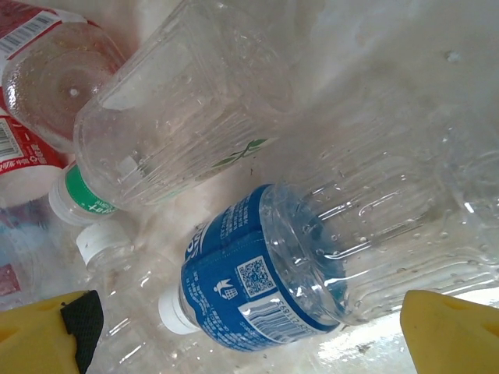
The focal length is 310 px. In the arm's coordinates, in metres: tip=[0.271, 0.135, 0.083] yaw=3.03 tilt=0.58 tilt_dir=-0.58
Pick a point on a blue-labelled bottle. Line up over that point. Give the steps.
Blue-labelled bottle: pixel (257, 289)
Spot straight below the gripper: (270, 287)
Error right in the image ≈ -0.005 m
Error up in the image ≈ -0.002 m
Image right, in the arm's axes = (cos(yaw), sin(yaw)) = (cos(3.03), sin(3.03)) = (-0.994, 0.111)
Image up, in the arm's axes = (-sin(yaw), cos(yaw)) = (-0.111, -0.994)
Move = error right × image right + error up × image up = -0.005 × (-0.994, 0.111) + (-0.002) × (-0.111, -0.994) = (0.005, 0.001) m
Goal = tip + move = (0.271, 0.135) + (0.005, 0.001) = (0.276, 0.136) m
Distance to move = √(0.005² + 0.001²) = 0.005 m
Already lined up (within 0.02 m)? 0.005 < 0.02, so yes
